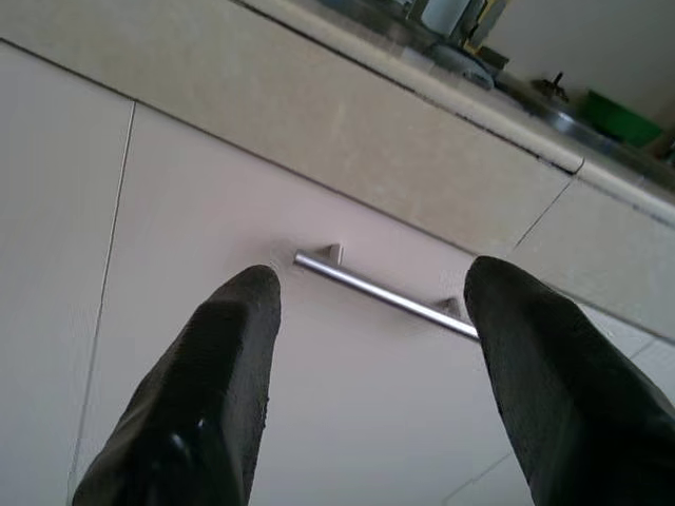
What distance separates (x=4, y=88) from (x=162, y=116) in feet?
0.31

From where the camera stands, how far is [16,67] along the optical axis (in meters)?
0.25

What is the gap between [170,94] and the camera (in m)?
0.24

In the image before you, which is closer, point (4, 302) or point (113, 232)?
point (113, 232)

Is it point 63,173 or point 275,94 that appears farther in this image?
point 63,173

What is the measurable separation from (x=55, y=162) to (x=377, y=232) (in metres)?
0.22

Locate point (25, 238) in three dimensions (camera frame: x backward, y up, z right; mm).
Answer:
(-318, 7, -234)

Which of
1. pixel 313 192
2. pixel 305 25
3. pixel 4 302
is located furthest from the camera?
pixel 4 302

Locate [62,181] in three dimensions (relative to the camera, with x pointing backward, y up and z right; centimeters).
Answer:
(-28.8, 4.5, -18.7)

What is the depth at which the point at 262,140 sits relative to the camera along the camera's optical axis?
254 millimetres

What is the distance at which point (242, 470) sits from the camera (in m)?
0.06

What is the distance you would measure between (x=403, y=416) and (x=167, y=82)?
33.4cm

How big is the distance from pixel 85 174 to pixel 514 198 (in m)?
0.28

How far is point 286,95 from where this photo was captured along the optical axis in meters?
0.24

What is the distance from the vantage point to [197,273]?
32.2 cm

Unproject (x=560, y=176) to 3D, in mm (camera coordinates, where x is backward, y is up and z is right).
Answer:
(-253, 43, 133)

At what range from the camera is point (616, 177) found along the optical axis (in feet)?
0.84

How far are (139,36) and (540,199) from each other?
24.9 cm

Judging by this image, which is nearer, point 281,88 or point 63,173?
point 281,88

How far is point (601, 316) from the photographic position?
316 millimetres

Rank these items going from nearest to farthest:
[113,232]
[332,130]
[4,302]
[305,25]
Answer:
[305,25], [332,130], [113,232], [4,302]

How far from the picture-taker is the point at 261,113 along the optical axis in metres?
0.24
